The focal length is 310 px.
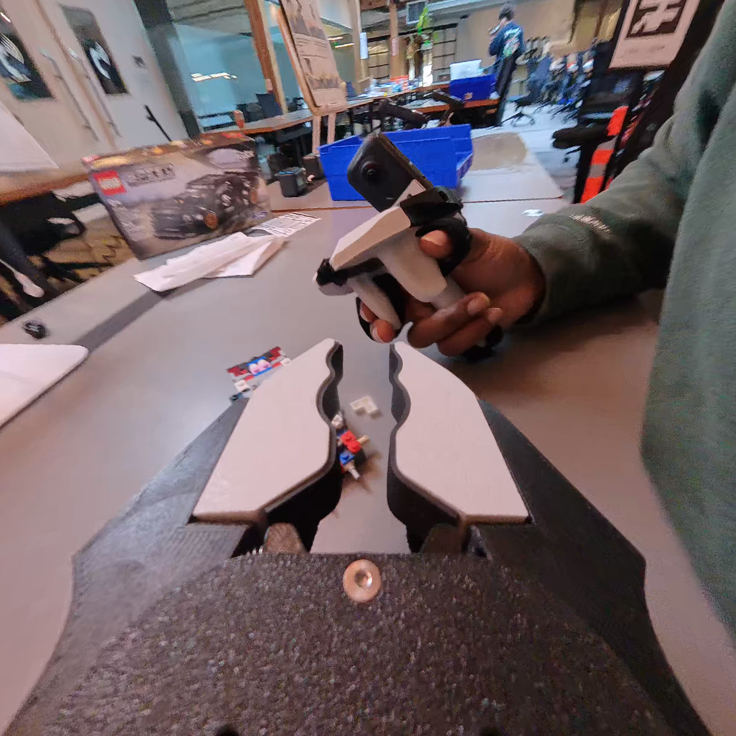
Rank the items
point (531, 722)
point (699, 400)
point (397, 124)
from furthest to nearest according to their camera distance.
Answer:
1. point (397, 124)
2. point (699, 400)
3. point (531, 722)

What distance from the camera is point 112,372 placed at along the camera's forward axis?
1.021ft

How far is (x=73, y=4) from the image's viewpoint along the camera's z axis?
144.82 inches

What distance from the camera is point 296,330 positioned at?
0.332 meters

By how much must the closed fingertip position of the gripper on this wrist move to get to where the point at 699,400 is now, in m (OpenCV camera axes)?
(0.180, 0.027, 0.024)

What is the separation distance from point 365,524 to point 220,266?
433 mm

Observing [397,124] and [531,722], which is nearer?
[531,722]

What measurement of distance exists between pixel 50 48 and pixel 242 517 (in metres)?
6.197

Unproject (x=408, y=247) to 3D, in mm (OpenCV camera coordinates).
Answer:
(24, -72, 185)

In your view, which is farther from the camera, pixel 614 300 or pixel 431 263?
pixel 614 300

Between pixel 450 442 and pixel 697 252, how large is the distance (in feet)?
0.663

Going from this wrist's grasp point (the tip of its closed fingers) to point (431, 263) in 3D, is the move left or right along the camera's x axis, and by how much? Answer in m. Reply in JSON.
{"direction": "right", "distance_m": 0.040}

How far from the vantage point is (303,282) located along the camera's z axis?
0.415m

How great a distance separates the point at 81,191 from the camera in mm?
2110

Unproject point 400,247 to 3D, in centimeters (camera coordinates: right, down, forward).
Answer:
(1.9, -7.1, 18.1)

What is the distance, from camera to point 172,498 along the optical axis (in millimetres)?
64

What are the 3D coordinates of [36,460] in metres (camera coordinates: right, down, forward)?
(-0.254, 0.071, 0.237)

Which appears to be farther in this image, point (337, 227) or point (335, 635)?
point (337, 227)

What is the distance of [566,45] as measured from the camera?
4.908 m

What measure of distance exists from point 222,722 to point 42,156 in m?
0.472

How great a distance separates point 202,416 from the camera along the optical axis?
0.253m

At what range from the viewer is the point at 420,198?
18.5cm

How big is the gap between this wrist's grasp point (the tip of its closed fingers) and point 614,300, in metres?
0.307

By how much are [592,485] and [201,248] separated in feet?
1.953

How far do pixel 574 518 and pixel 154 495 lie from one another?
87mm

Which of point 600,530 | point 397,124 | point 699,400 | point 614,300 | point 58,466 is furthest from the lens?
point 397,124

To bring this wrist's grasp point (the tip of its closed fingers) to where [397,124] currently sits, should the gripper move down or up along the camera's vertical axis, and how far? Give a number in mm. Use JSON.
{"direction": "up", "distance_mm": 736}
